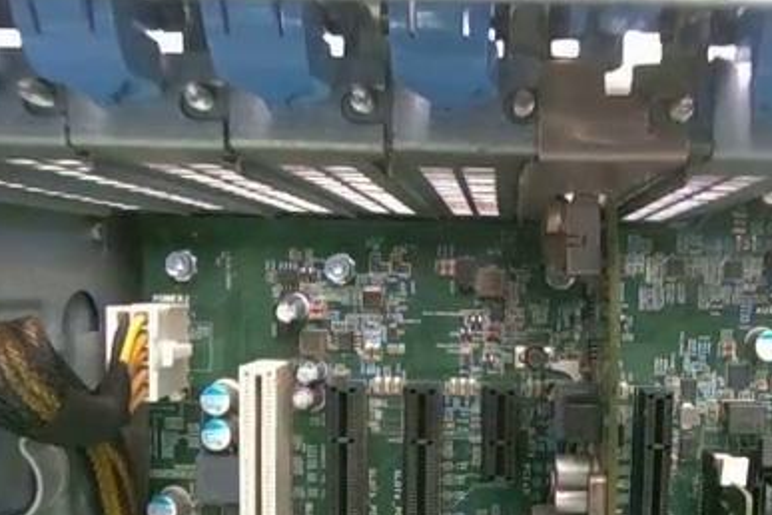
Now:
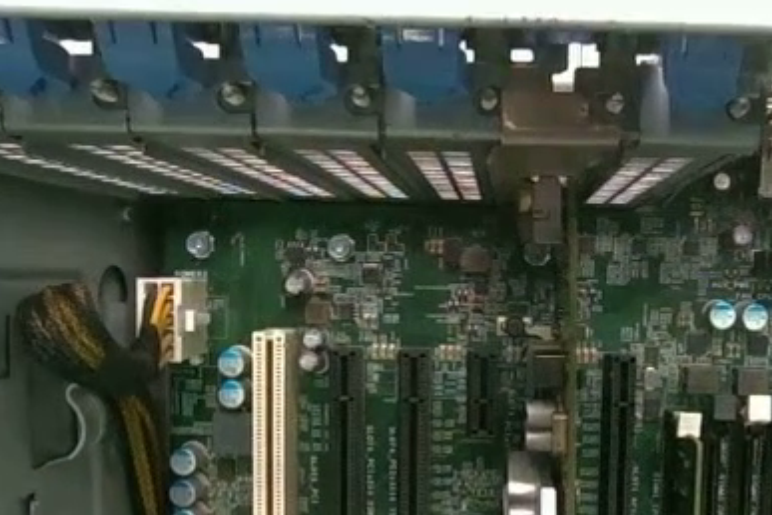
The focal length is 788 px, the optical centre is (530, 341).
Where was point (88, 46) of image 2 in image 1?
[15, 36]
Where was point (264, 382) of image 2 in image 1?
[253, 421]
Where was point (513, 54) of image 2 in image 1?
[554, 47]
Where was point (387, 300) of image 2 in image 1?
[392, 328]
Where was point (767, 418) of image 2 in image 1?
out of view
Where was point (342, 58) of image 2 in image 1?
[337, 52]
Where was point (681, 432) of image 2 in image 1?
[725, 479]
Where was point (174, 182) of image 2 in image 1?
[145, 198]
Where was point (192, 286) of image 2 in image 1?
[171, 314]
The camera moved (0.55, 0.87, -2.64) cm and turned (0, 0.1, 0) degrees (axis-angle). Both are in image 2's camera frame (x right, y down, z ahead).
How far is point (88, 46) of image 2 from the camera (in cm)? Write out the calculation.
In image 1: (15, 36)
Lens distortion: too large to triangulate
Depth by eye ≈ 12.1 cm
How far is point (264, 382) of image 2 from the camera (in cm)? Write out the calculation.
In image 1: (253, 421)
Lens distortion: small
Corrected for the turn = (253, 421) rotated by (0, -0.1, 0) degrees = (251, 421)
Parallax in y = 421 − 382 = 39 px
Pixels from centre = 421 − 341 = 80 px
Depth = (focal length × move down − pixels from centre × move ahead) ÷ parallax = (788 × 0.87 − 80 × (-2.64)) ÷ 39 = (685.56 − (-211.2)) ÷ 39 = 896.76 ÷ 39 = 23.0 cm
